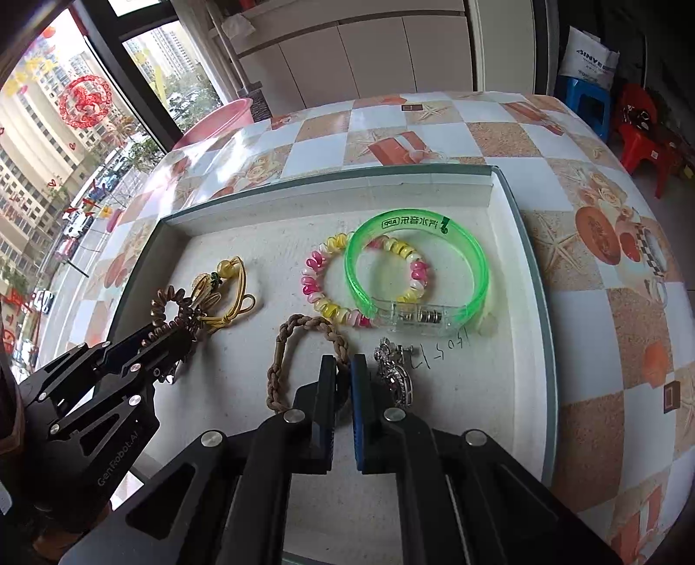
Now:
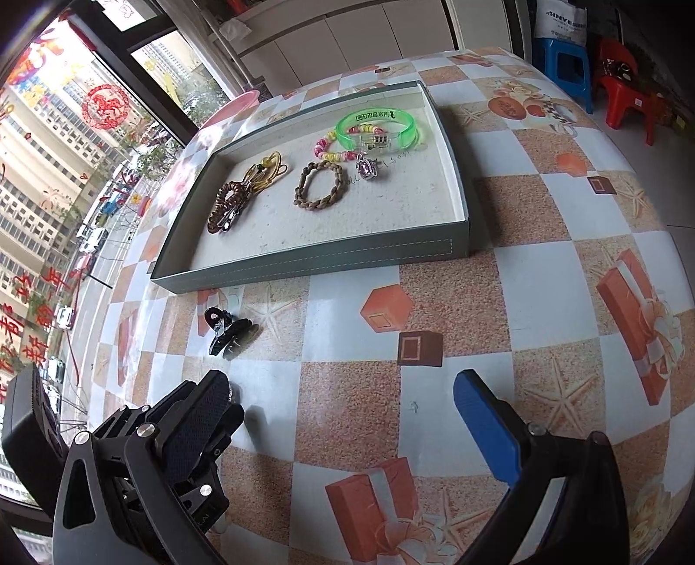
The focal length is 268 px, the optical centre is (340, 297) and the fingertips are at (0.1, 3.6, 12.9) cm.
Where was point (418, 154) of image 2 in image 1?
[483, 344]
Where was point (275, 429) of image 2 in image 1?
out of view
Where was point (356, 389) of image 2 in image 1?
out of view
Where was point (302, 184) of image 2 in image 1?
[278, 359]
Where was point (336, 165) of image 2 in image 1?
[339, 335]
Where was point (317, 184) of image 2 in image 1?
[304, 363]
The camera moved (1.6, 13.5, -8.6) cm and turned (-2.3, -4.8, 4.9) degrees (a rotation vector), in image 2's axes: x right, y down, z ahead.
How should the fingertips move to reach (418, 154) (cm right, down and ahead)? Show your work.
Same point in image 1: (483, 344)
Lens distortion: too large to triangulate
Depth: about 20.1 cm
Right of the camera: about 6.8 cm
Down from the camera: about -12.3 cm
Offset = (right, down, depth) - fingertips = (6.8, -12.3, 20.1) - (0.1, 3.6, 12.9) = (6.7, -15.9, 7.2) cm
Would closing now pinch that exact spot? no
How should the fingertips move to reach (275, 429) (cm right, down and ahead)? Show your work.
Same point in image 1: out of view, so can't triangulate
Depth: about 15.6 cm
Right of the camera: about -4.2 cm
Down from the camera: about 8.6 cm
Offset = (right, down, depth) - fingertips = (-4.2, 8.6, 15.6) - (0.1, 3.6, 12.9) = (-4.3, 5.0, 2.7) cm
Would closing now pinch that exact spot? no
